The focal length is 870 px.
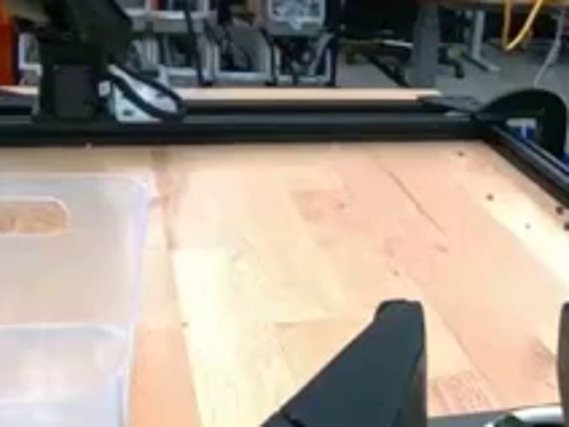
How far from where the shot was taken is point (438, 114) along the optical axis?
32.53 inches

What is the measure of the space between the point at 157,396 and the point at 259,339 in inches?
2.74

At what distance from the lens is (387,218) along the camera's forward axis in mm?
624

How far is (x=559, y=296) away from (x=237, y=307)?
0.19 metres

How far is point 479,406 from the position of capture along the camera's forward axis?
0.41 meters

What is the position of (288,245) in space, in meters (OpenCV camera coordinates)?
(0.005, 0.021, 0.574)

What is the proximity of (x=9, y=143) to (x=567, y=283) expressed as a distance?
451mm

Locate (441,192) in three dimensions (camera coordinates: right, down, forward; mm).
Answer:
(124, -17, 675)

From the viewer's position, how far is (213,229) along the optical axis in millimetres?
593

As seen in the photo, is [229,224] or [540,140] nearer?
[229,224]

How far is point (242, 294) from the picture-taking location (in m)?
0.51

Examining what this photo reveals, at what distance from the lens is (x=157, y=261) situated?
0.55 meters

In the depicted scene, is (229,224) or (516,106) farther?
(516,106)

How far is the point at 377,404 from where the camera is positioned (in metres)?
0.08

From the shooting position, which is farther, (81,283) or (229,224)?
(229,224)

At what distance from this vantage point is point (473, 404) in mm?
413

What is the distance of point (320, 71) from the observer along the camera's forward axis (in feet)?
8.09

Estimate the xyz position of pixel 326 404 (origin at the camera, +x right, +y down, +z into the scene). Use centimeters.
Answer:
(0.4, 1.7, 7.6)

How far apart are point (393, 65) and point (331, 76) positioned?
3.210 feet

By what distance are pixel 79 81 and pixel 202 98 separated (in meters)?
0.14

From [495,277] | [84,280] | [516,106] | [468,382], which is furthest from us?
[516,106]

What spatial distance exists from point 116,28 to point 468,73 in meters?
3.01

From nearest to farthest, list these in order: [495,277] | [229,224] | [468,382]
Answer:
[468,382]
[495,277]
[229,224]
